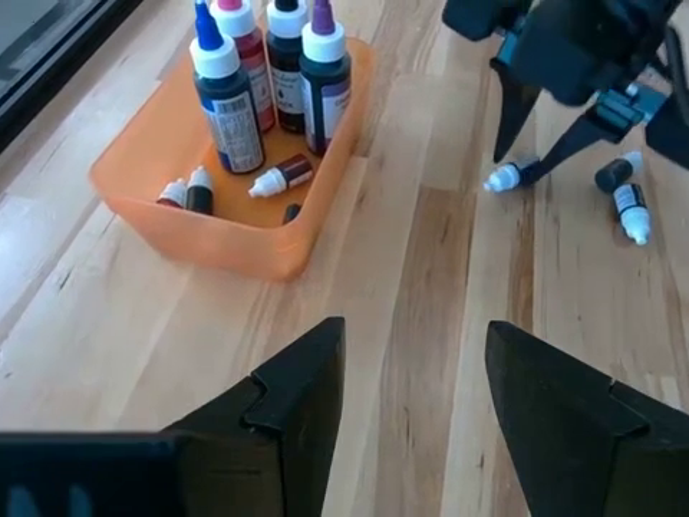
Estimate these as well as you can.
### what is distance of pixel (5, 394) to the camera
0.272m.

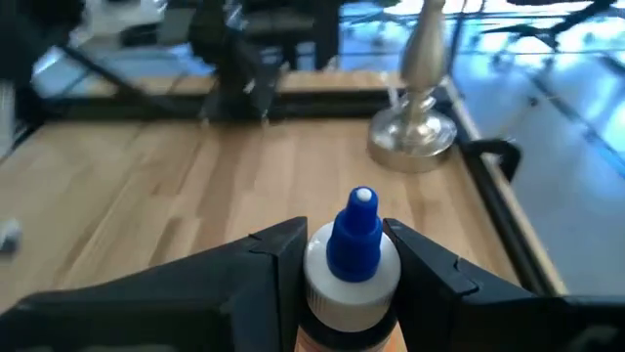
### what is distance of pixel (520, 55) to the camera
2.663m.

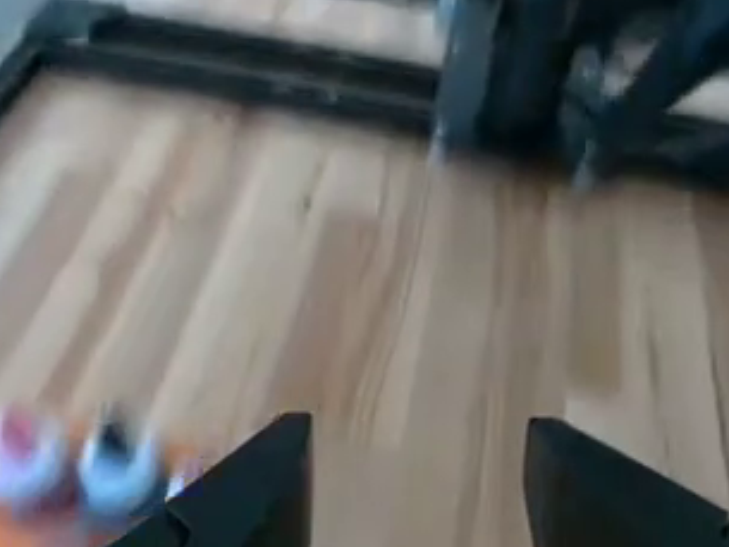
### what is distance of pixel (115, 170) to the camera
0.524m.

